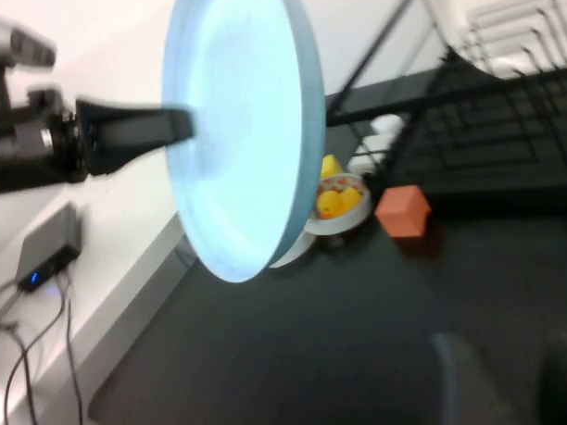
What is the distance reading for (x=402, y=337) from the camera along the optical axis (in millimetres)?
479

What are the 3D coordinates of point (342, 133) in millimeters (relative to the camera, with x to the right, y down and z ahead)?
(81, -108, 774)

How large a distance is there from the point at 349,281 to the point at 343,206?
10.4cm

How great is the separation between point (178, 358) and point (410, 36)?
0.537 metres

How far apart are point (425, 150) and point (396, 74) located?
0.263m

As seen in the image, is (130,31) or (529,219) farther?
(130,31)

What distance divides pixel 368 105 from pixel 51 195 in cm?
83.3

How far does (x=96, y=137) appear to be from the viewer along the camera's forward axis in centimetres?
37.1

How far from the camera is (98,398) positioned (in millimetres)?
671

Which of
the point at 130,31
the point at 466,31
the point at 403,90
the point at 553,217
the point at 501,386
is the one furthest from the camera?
the point at 130,31

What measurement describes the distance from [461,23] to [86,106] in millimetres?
423

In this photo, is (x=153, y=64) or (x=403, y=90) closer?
(x=403, y=90)

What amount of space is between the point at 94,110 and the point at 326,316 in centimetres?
29.7

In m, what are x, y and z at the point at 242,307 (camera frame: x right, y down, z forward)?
(-0.047, 0.108, 0.634)

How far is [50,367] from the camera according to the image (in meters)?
0.736

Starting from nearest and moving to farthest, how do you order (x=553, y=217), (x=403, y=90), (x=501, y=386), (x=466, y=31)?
(x=501, y=386) → (x=553, y=217) → (x=466, y=31) → (x=403, y=90)

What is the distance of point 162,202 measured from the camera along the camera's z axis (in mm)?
922

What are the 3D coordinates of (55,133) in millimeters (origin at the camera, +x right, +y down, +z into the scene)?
(-145, -50, 361)

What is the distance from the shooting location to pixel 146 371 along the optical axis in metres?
0.652

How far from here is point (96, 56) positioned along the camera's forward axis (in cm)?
114.6

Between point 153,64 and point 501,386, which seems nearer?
point 501,386

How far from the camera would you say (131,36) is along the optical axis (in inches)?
42.86

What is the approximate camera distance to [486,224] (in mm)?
513
